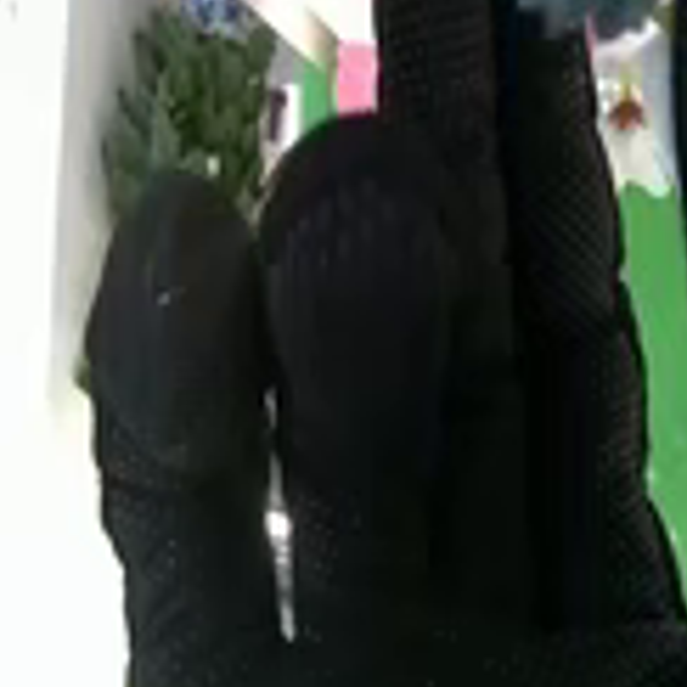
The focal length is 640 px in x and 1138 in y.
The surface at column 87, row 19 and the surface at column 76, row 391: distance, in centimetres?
Roughly 88 centimetres

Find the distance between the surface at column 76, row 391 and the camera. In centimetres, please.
Roughly 288 centimetres

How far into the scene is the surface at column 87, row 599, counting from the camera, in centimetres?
Roughly 302 centimetres

